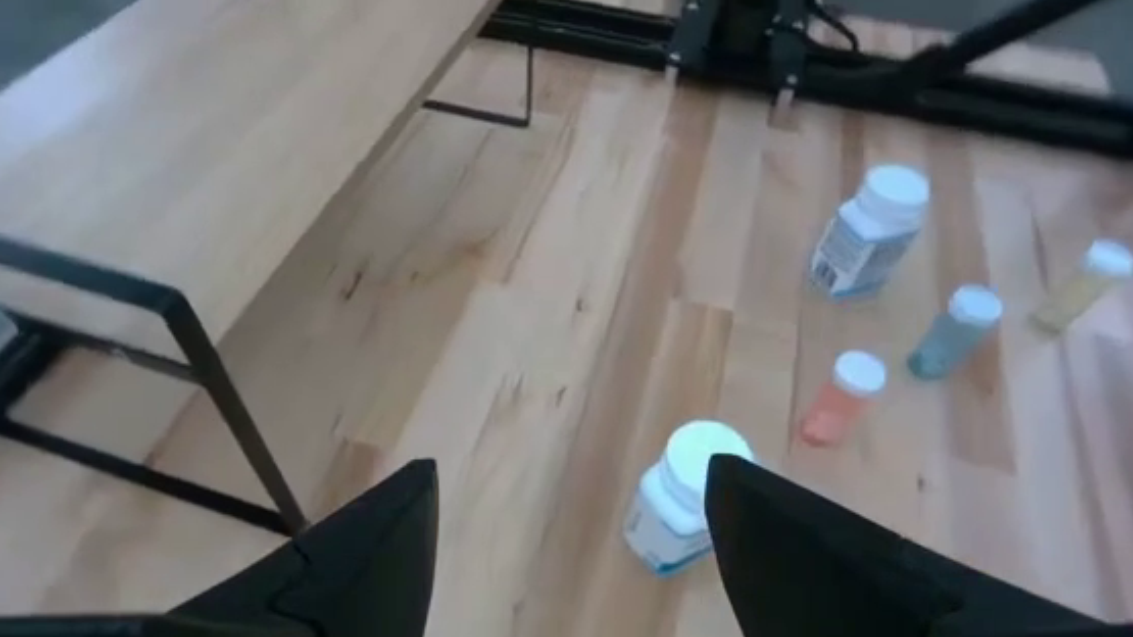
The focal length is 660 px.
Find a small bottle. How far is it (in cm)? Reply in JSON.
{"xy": [974, 313], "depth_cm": 38.1}
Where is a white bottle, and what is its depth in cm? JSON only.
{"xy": [878, 221], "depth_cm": 42.1}
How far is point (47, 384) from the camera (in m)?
0.405
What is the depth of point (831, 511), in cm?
8.2
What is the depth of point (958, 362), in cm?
41.8
